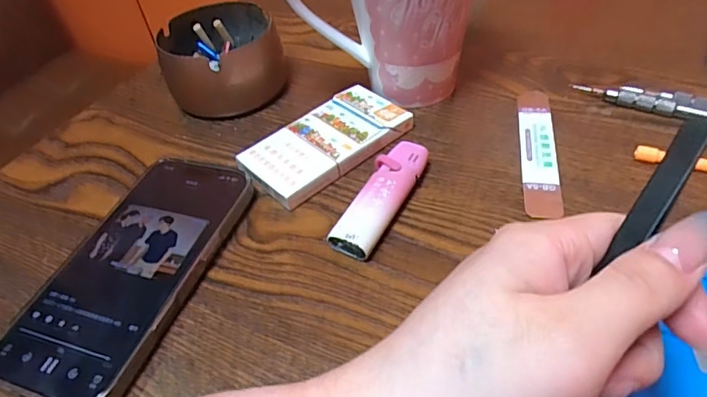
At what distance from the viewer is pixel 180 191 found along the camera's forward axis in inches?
11.77

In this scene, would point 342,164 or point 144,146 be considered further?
point 144,146

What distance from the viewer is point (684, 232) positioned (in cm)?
14.4

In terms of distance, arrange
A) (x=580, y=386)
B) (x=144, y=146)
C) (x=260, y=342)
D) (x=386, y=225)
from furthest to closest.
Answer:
1. (x=144, y=146)
2. (x=386, y=225)
3. (x=260, y=342)
4. (x=580, y=386)

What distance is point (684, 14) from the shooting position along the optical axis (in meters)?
0.415

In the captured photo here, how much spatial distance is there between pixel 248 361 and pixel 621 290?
16.3 centimetres

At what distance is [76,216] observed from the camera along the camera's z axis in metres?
0.314

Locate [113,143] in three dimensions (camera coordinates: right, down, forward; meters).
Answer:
(-0.171, -0.039, 0.359)

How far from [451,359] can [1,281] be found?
26.7cm

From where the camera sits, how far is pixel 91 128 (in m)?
0.379

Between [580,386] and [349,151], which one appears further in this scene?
[349,151]

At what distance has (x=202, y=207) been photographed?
28.6 cm

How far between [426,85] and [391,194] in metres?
0.101

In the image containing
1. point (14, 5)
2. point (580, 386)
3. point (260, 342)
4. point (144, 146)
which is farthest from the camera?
point (14, 5)

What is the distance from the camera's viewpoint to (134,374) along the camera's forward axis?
0.746ft

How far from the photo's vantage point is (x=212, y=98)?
35.5cm

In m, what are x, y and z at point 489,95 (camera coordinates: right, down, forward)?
(0.096, -0.073, 0.359)

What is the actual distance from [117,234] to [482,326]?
225mm

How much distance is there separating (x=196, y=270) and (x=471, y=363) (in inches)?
6.83

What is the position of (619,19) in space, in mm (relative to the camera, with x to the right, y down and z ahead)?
(224, -151, 427)

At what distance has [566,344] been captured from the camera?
0.123 m

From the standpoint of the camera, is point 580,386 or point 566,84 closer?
point 580,386

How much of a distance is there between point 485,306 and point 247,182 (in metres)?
0.199
